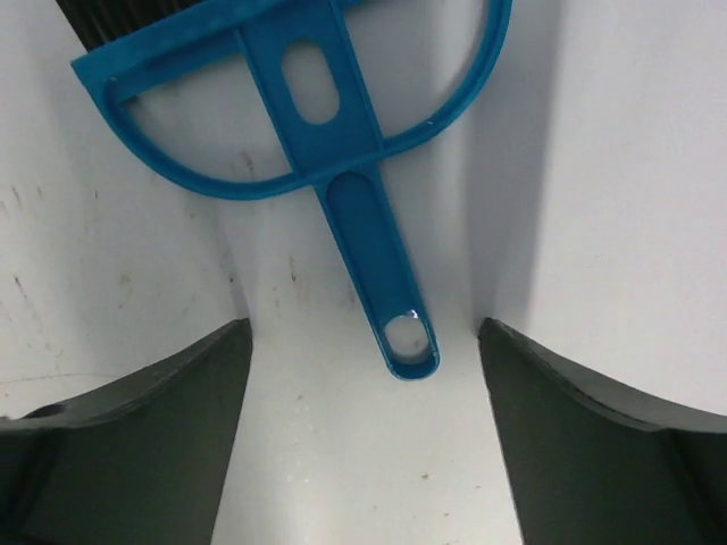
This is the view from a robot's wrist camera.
Tell me the distance from the viewpoint to pixel column 618, row 127.
[A] 7.8 centimetres [B] 12.4 centimetres
[B]
Given 6 centimetres, is pixel column 660, row 103 nearer the camera than that?
[A] No [B] Yes
[A]
Judging from the image, how far is the blue hand brush @ column 341, row 147 from pixel column 417, row 41?
[A] 4.9 centimetres [B] 3.3 centimetres [C] 10.8 centimetres [D] 7.3 centimetres
[B]
So how far away from us is pixel column 282, row 410 in this picture?
[A] 33.8 centimetres [B] 8.6 centimetres [C] 17.0 centimetres
[C]
